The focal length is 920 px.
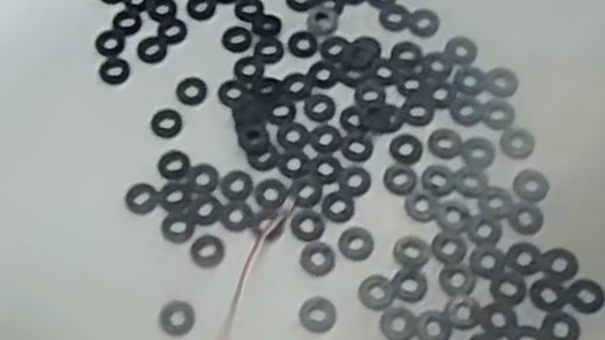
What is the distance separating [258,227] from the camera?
288mm

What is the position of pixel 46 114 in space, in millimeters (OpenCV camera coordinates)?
(-86, -18, 305)

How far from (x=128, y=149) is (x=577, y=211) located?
14.4 cm

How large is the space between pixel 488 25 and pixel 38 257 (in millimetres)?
167

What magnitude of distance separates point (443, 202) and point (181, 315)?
8.8cm

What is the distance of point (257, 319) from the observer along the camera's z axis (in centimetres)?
27.7

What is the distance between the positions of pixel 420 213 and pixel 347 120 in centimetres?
4.0

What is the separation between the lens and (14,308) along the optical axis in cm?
27.4

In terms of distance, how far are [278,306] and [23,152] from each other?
0.098 metres

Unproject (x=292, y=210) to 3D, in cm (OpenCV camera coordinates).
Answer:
(-0.3, 1.3, 28.9)

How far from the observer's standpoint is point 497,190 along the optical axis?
29.3 centimetres

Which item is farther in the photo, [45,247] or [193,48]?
[193,48]

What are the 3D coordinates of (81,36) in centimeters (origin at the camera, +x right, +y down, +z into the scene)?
(-7.8, -4.7, 32.1)

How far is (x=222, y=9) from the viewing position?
0.325 metres

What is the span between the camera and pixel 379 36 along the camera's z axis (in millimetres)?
318

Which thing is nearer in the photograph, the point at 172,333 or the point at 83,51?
the point at 172,333

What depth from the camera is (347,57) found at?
31.3cm

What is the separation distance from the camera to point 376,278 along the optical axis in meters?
0.280

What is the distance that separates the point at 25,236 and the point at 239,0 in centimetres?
11.1

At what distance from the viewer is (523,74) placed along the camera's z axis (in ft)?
1.010
